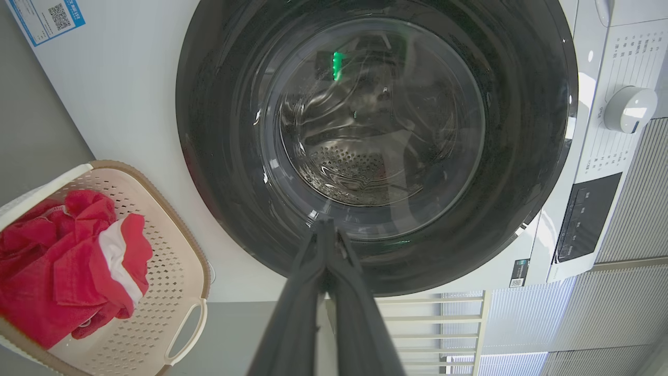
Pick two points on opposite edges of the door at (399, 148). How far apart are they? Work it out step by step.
Actual size ≈ 44.5 cm
Edge pixels: (182, 148), (567, 148)
Size in pixels = 567 - 182 = 385 px
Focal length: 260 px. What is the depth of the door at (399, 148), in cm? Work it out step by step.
Depth = focal length × actual size / size in pixels = 260 × 44.5 / 385 = 30.1 cm
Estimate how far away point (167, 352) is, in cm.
36.2
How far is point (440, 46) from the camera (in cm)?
27.1
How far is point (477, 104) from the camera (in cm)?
28.9
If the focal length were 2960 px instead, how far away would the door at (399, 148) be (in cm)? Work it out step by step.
Depth = focal length × actual size / size in pixels = 2960 × 44.5 / 385 = 342.1 cm
